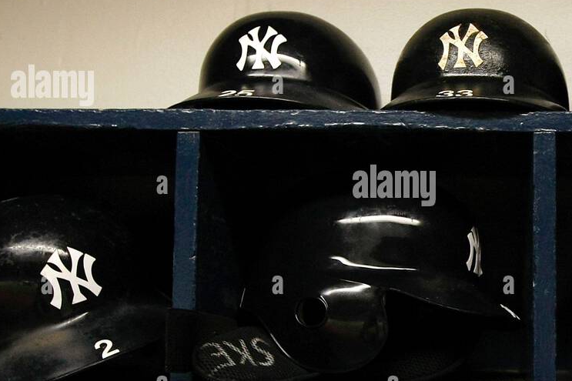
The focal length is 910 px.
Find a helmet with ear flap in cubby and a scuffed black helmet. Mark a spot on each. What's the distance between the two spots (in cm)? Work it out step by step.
Helmet with ear flap in cubby: pixel (361, 275), depth ≈ 87.0 cm
Scuffed black helmet: pixel (41, 294), depth ≈ 85.7 cm
Offset across the image ≈ 30.1 cm
Depth offset = 87.0 - 85.7 = 1.3 cm
Total distance = sqrt(offset across the image^2 + depth offset^2) = sqrt(30.1^2 + 1.3^2) = 30.1 cm
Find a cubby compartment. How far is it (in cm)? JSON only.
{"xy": [331, 167], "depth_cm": 100.0}
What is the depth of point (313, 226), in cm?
89.9
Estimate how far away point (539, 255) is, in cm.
83.7
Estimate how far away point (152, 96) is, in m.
1.092
